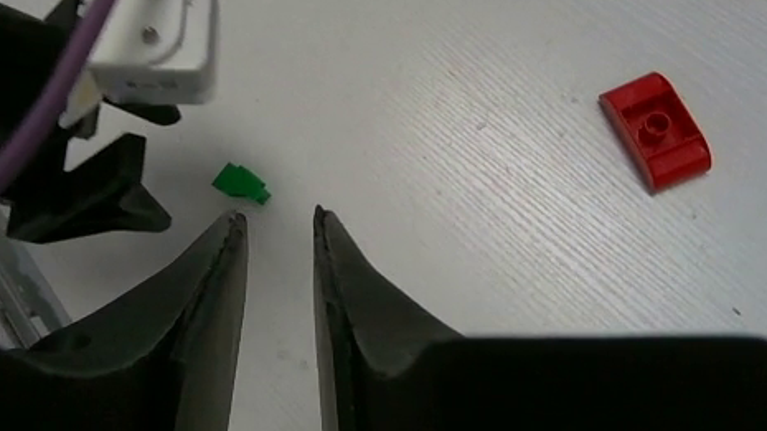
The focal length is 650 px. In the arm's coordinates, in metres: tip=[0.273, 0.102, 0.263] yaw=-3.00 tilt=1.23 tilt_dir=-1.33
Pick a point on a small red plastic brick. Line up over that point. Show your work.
Small red plastic brick: at (649, 118)
Where the gripper would land: (414, 316)
Gap right in the image ~ 0.137 m
Gap up in the image ~ 0.102 m
Image right, in the arm's axes = (cos(yaw), sin(yaw)) = (cos(-3.00), sin(-3.00)) = (-0.990, -0.141)
Image up, in the arm's axes = (-sin(yaw), cos(yaw)) = (0.141, -0.990)
Move = gap right * image right + gap up * image up = 0.137 * (-0.990, -0.141) + 0.102 * (0.141, -0.990) = (-0.121, -0.120) m
New position = tip + move = (0.273, 0.102) + (-0.121, -0.120) = (0.152, -0.018) m
Distance to move = sqrt((-0.121)**2 + (-0.120)**2) = 0.170 m
Lined up to begin with (within 0.02 m)? 0.170 >= 0.02, so no
